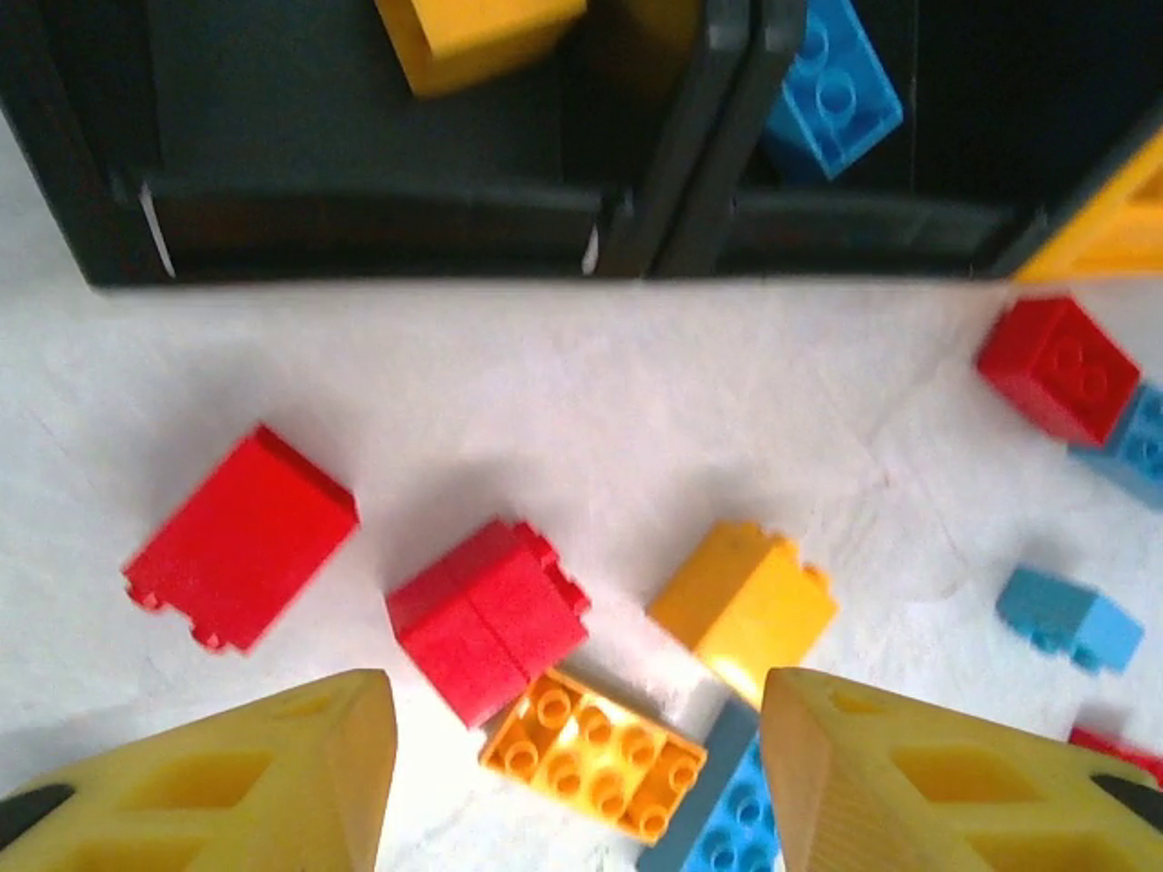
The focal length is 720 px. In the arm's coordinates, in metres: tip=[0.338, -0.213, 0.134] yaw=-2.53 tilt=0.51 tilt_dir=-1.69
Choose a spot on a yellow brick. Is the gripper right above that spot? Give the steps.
Yellow brick: at (745, 600)
Spot straight below the gripper: (431, 537)
Error right in the picture: about 0.081 m
Error up in the picture: about -0.017 m
Picture right, in the arm's axes = (cos(yaw), sin(yaw)) = (cos(-2.53), sin(-2.53)) = (-0.819, -0.574)
Picture up, in the arm's axes = (-sin(yaw), cos(yaw)) = (0.574, -0.819)
Move = error right * picture right + error up * picture up = 0.081 * (-0.819, -0.574) + (-0.017) * (0.574, -0.819) = (-0.076, -0.033) m
Target = tip + move = (0.338, -0.213) + (-0.076, -0.033) = (0.262, -0.246) m
Length of the move = sqrt((-0.076)^2 + (-0.033)^2) = 0.083 m
Lined up (within 0.02 m)? 0.083 >= 0.02, so no
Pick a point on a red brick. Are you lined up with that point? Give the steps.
Red brick: at (487, 618)
Spot straight below the gripper: (431, 537)
Error right in the picture: about 0.008 m
Error up in the picture: about -0.014 m
Picture right, in the arm's axes = (cos(yaw), sin(yaw)) = (cos(-2.53), sin(-2.53)) = (-0.819, -0.574)
Picture up, in the arm's axes = (-sin(yaw), cos(yaw)) = (0.574, -0.819)
Move = error right * picture right + error up * picture up = 0.008 * (-0.819, -0.574) + (-0.014) * (0.574, -0.819) = (-0.015, 0.007) m
Target = tip + move = (0.338, -0.213) + (-0.015, 0.007) = (0.323, -0.206) m
Length of the move = sqrt((-0.015)^2 + 0.007^2) = 0.017 m
Lined up (within 0.02 m)? 0.017 < 0.02, so yes
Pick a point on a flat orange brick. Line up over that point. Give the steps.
Flat orange brick: at (593, 754)
Spot straight below the gripper: (431, 537)
Error right in the picture: about 0.041 m
Error up in the picture: about -0.062 m
Picture right, in the arm's axes = (cos(yaw), sin(yaw)) = (cos(-2.53), sin(-2.53)) = (-0.819, -0.574)
Picture up, in the arm's axes = (-sin(yaw), cos(yaw)) = (0.574, -0.819)
Move = error right * picture right + error up * picture up = 0.041 * (-0.819, -0.574) + (-0.062) * (0.574, -0.819) = (-0.069, 0.027) m
Target = tip + move = (0.338, -0.213) + (-0.069, 0.027) = (0.269, -0.186) m
Length of the move = sqrt((-0.069)^2 + 0.027^2) = 0.074 m
Lined up before the move (within 0.02 m)? 0.074 >= 0.02, so no
